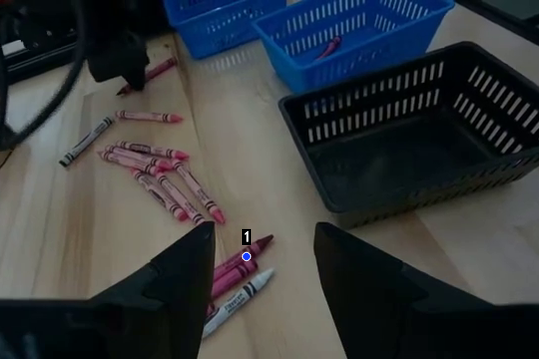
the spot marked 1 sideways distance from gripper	0.2 in to the left
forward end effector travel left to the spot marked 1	4.0 in
